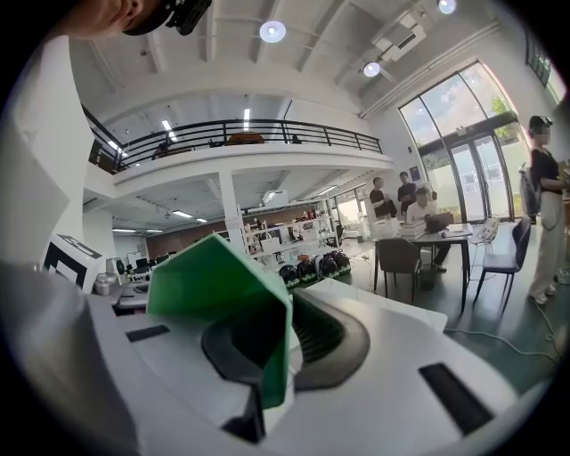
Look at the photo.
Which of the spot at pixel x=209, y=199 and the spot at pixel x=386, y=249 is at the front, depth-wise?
The spot at pixel x=386, y=249.

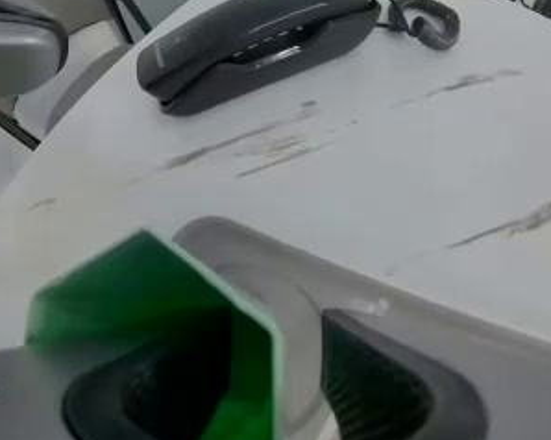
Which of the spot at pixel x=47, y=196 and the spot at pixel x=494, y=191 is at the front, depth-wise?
The spot at pixel x=494, y=191.

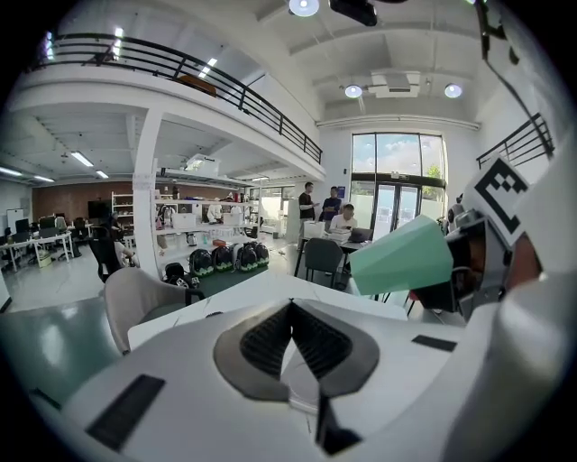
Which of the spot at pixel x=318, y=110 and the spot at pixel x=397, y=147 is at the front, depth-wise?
The spot at pixel x=397, y=147.

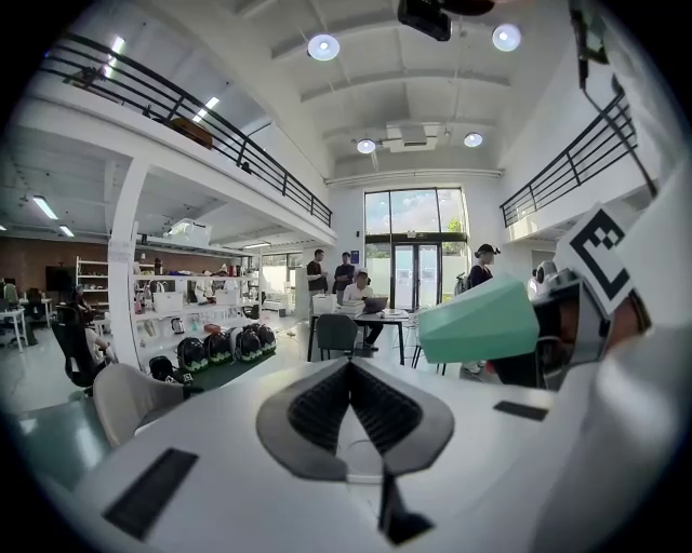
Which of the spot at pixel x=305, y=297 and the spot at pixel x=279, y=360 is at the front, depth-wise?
The spot at pixel x=279, y=360.

